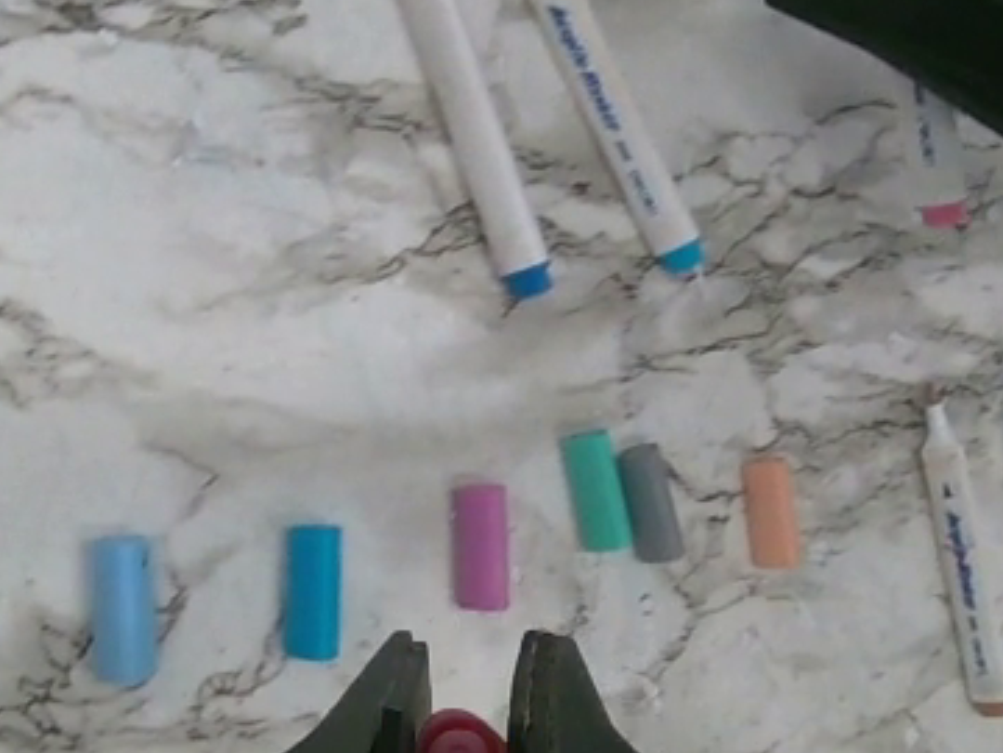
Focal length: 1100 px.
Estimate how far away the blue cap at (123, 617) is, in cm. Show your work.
Real span ≈ 3.2 cm
Opposite edges: (120, 536), (127, 686)
Apparent span = sqrt((127 - 120)^2 + (686 - 536)^2) = 150 px
Distance = focal length * real span / apparent span = 1100 * 3.2 / 150 = 23.5 cm
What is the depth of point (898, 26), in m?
0.24
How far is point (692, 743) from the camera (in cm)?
30.9
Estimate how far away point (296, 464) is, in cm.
25.1
